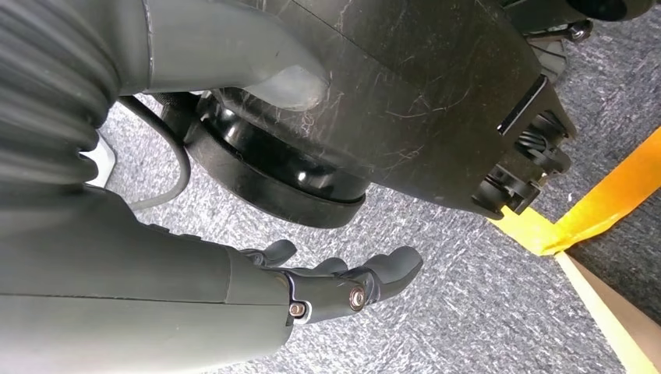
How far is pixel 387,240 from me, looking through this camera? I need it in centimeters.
67.4 centimeters
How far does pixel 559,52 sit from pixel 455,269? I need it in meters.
0.374 meters
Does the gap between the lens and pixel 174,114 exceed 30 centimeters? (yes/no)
no
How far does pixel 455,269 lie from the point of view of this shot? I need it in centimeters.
61.3 centimeters
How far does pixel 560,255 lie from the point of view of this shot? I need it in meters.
0.512 meters
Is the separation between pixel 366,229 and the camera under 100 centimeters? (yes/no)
yes
